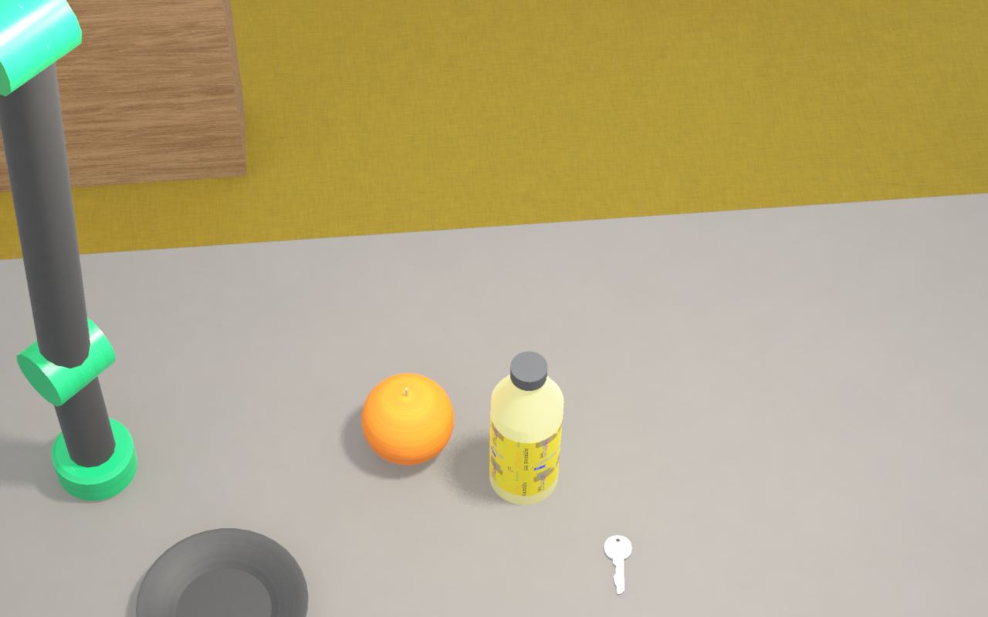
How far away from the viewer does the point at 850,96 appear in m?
3.18

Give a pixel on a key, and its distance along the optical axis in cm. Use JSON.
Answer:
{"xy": [618, 557], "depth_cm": 165.1}

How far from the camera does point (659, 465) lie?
1.71 m

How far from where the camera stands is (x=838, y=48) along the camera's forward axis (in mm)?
3241

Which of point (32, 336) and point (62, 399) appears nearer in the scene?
point (62, 399)

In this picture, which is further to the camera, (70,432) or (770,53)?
(770,53)

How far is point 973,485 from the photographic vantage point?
5.586 ft

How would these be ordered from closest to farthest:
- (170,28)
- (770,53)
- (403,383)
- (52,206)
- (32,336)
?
1. (52,206)
2. (403,383)
3. (32,336)
4. (170,28)
5. (770,53)

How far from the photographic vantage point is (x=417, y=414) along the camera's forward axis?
1.66 m

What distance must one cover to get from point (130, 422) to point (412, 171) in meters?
1.39

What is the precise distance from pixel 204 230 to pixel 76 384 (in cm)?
146.2

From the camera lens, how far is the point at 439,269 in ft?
6.02

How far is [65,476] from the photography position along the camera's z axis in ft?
5.44

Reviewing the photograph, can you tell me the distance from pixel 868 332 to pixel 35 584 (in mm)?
775

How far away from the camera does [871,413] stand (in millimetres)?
1746

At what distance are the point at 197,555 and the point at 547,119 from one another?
1.62m

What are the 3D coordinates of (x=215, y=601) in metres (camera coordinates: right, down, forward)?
(-0.231, 0.243, 1.622)

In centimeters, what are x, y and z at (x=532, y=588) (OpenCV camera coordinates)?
(3.2, 23.4, 163.7)
